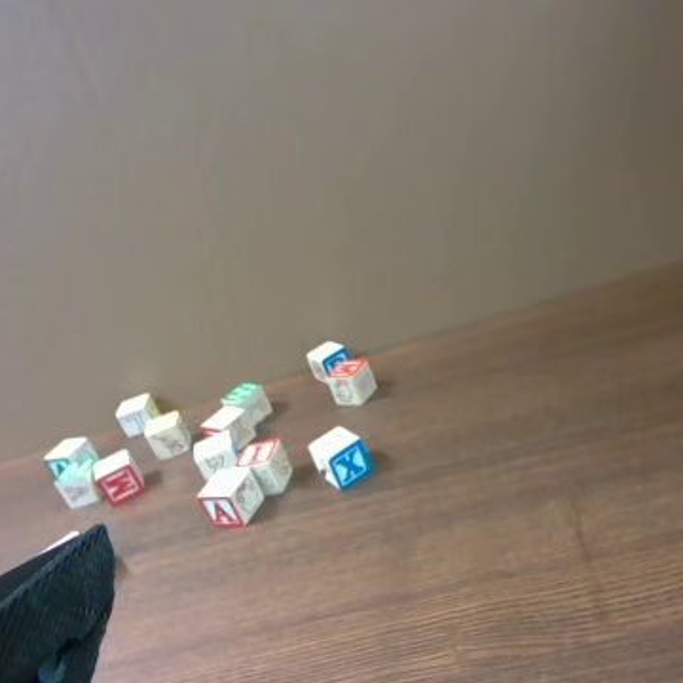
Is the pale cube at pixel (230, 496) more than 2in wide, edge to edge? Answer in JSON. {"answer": false}
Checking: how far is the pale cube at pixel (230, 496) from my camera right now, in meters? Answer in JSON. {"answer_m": 0.425}
